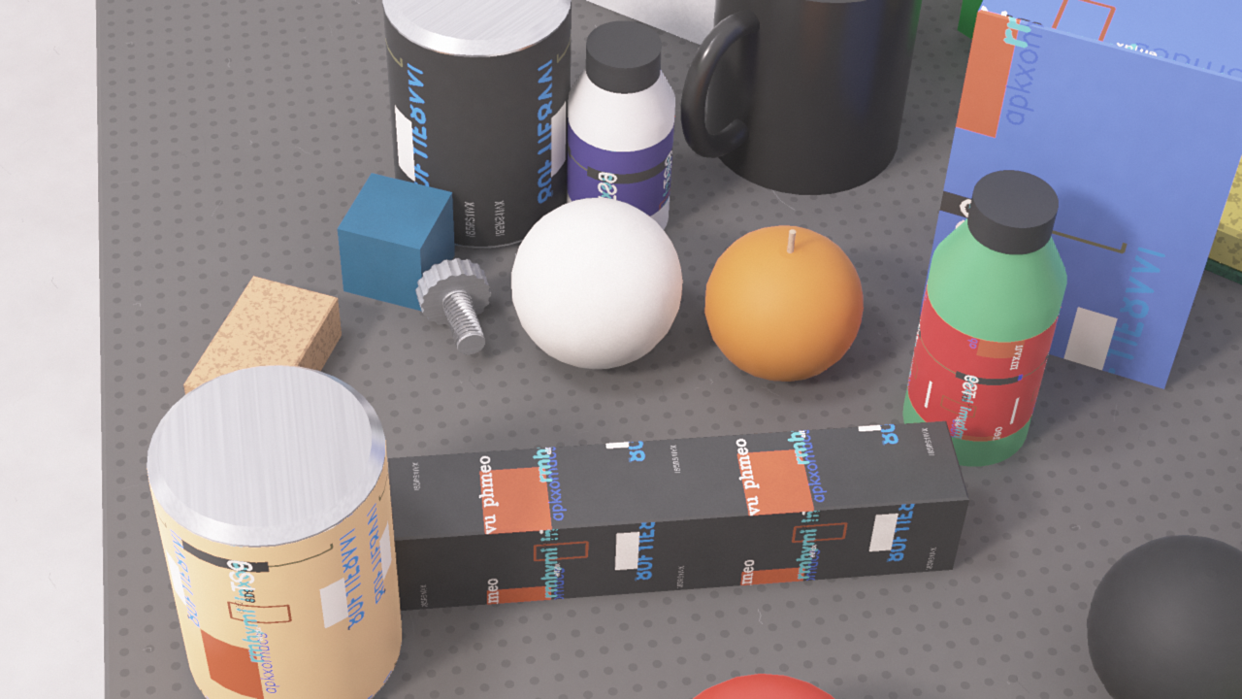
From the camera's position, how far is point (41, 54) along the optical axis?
2155 millimetres

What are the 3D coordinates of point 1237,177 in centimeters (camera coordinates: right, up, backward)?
(26.0, 7.3, -86.3)

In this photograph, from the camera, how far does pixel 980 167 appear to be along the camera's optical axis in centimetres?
77.2

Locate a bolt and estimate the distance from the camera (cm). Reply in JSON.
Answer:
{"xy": [456, 300], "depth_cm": 80.8}

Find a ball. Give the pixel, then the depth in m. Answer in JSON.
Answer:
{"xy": [597, 283], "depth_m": 0.764}

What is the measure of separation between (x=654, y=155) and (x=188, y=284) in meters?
0.198

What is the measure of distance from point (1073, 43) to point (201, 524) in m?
0.343

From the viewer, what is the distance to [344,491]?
62.5 centimetres

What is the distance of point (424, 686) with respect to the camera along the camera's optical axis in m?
0.708

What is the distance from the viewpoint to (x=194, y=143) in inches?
35.34

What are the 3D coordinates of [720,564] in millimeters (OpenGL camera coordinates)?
(36, -77, -729)

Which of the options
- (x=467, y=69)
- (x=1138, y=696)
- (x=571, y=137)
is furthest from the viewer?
(x=571, y=137)

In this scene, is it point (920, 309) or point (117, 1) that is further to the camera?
point (117, 1)

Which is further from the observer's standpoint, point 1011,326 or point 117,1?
point 117,1

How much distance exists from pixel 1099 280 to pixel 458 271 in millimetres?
250

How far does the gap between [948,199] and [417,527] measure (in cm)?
24.6

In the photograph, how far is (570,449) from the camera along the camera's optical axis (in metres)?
0.728

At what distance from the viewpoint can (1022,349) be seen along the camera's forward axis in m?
0.737

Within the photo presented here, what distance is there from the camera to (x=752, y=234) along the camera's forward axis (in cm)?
79.3
